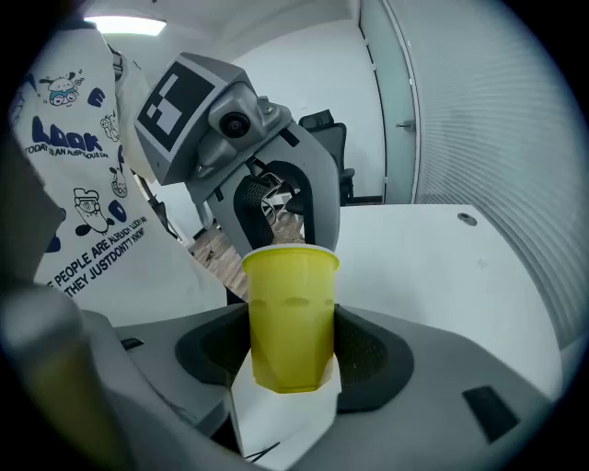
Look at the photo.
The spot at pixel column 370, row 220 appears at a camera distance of 35 cm.
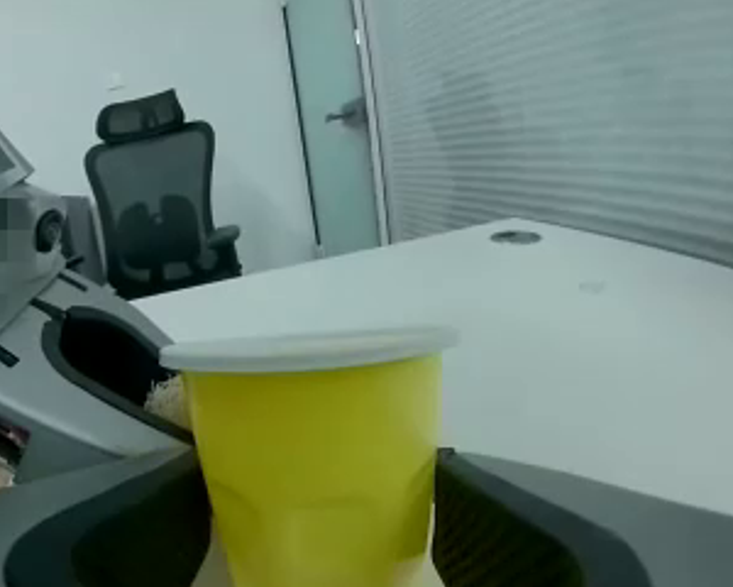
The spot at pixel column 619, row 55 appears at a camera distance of 38 cm.
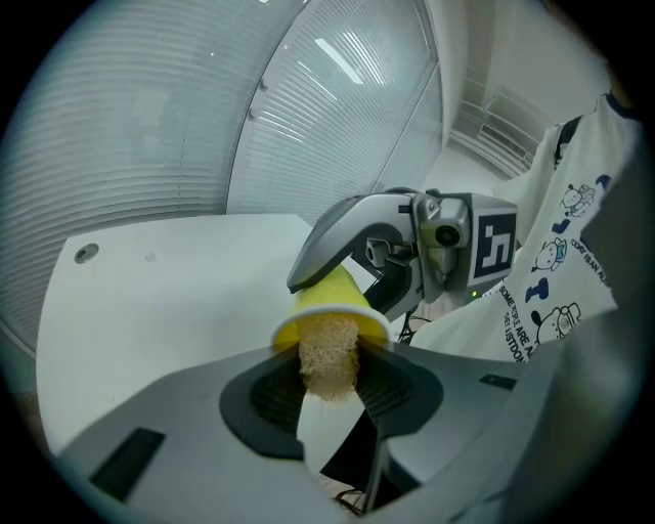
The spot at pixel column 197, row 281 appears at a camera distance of 23 cm.
